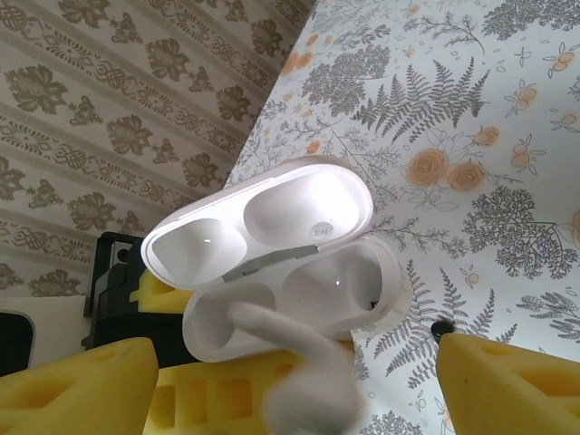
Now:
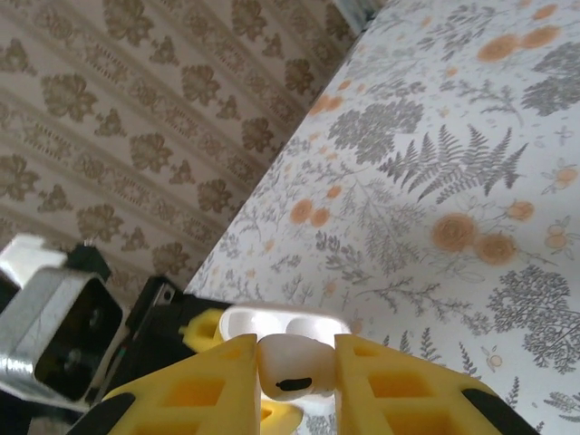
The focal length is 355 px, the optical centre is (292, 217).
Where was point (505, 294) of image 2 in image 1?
[477, 216]
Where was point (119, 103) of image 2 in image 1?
[89, 89]
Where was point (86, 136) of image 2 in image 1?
[62, 127]
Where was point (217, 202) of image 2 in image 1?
[204, 176]
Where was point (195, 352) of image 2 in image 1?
moved
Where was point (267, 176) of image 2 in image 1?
[248, 143]
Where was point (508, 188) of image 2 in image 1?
[475, 116]
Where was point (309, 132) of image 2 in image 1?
[283, 93]
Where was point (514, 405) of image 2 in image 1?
[491, 314]
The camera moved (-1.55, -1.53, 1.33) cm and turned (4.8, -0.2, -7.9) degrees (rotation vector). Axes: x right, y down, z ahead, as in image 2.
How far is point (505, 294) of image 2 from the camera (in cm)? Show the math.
Same point in image 1: (477, 216)
Lens distortion: small
Corrected for the turn = (477, 216) rotated by (-4.8, 0.2, 7.9) degrees = (476, 272)
Disparity in x = 476 - 505 = -29 px
Pixels from centre = 476 - 292 = 184 px
Depth = (focal length * move right - pixels from centre * move ahead) / disparity = (355 * (-1.55) - 184 * 1.33) / (-29) = (-550.25 - 244.72) / (-29) = -794.97 / (-29) = 27.4 cm
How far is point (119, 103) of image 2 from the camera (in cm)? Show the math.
Same point in image 1: (89, 89)
Lens distortion: small
Corrected for the turn = (89, 89) rotated by (-4.8, 0.2, 7.9) degrees = (113, 96)
Disparity in y = 96 - 103 = -7 px, too small to triangulate
Depth by eye ~ 53.9 cm
